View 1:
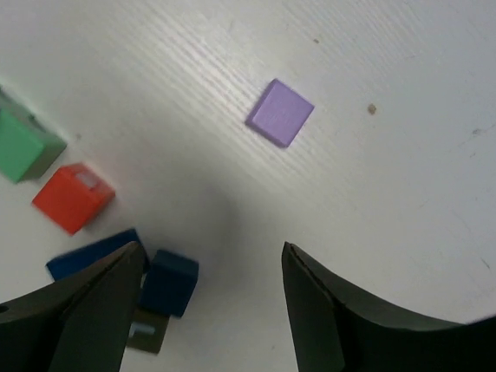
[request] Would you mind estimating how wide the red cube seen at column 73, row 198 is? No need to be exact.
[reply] 0.03 m
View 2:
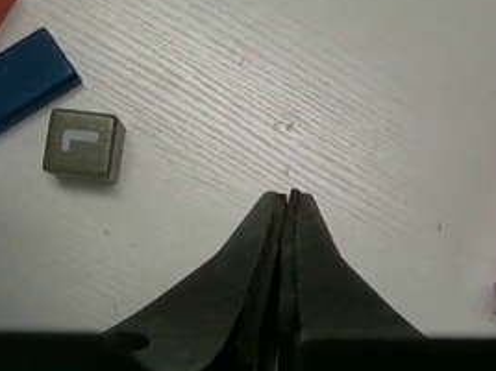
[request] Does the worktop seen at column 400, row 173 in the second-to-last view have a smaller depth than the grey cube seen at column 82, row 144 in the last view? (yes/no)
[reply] yes
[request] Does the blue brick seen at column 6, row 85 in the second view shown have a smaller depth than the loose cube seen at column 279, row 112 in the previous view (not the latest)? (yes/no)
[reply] no
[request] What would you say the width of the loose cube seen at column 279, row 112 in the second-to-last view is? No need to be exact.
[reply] 0.03 m
